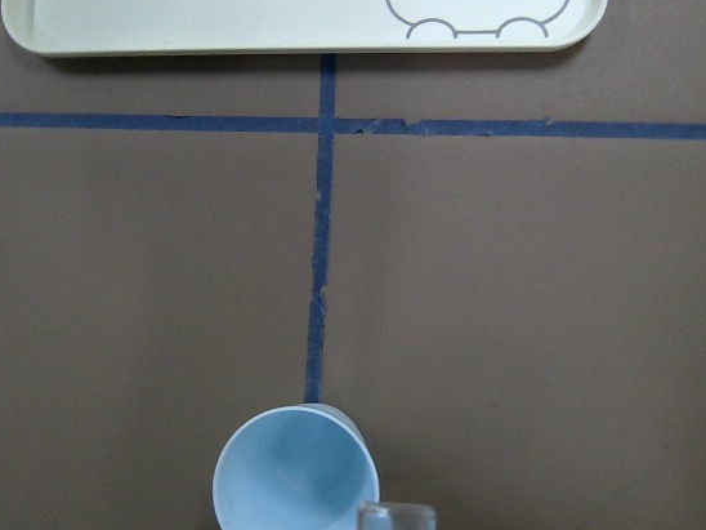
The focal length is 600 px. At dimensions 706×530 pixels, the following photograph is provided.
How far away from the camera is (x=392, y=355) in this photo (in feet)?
1.166

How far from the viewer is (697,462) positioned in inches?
13.35

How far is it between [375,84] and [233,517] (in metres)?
0.259

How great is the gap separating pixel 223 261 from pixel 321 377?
0.093m

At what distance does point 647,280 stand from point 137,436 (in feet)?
1.044

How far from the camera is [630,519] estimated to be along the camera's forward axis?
1.111 ft

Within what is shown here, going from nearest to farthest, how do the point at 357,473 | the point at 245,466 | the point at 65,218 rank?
the point at 245,466 → the point at 357,473 → the point at 65,218

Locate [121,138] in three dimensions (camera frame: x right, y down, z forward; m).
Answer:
(-0.148, -0.081, 0.378)

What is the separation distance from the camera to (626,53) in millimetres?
363

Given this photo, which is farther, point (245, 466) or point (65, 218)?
point (65, 218)

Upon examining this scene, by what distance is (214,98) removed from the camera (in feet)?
1.236

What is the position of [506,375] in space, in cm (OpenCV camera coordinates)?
(9.0, 6.5, 35.0)

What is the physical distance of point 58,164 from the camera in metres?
0.380

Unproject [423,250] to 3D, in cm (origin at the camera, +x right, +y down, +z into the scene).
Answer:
(4.2, -0.9, 36.0)

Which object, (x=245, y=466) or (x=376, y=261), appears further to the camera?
(x=376, y=261)

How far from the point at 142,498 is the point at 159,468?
2.0 centimetres

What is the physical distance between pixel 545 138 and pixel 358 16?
0.138 m

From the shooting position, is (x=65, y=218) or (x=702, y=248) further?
(x=65, y=218)

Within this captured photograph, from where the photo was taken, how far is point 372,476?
27.3 cm

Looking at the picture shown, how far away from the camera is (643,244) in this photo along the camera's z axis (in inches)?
13.85

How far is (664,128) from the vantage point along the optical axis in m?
0.357

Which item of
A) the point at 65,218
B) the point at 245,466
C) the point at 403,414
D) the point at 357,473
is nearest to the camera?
the point at 245,466

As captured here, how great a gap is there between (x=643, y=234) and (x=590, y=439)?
0.123 metres
